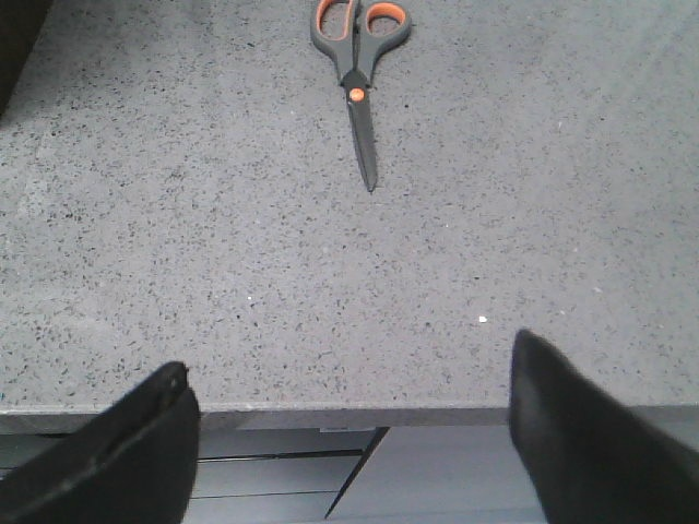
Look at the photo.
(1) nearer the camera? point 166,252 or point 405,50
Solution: point 166,252
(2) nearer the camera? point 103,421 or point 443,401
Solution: point 103,421
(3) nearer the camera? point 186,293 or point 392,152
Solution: point 186,293
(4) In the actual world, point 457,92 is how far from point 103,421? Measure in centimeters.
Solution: 36.9
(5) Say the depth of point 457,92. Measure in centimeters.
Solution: 40.4
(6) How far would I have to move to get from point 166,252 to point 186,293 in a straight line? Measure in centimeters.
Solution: 2.9
